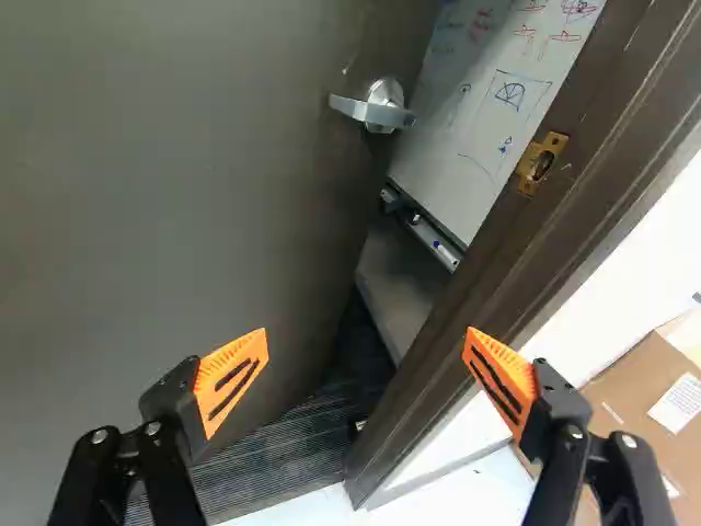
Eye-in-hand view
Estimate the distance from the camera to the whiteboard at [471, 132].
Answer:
Approx. 80.4 centimetres
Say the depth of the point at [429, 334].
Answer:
Approx. 45.6 centimetres
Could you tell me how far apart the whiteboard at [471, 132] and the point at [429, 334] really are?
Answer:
Approx. 68.2 centimetres
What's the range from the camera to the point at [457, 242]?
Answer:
Approx. 86.3 centimetres
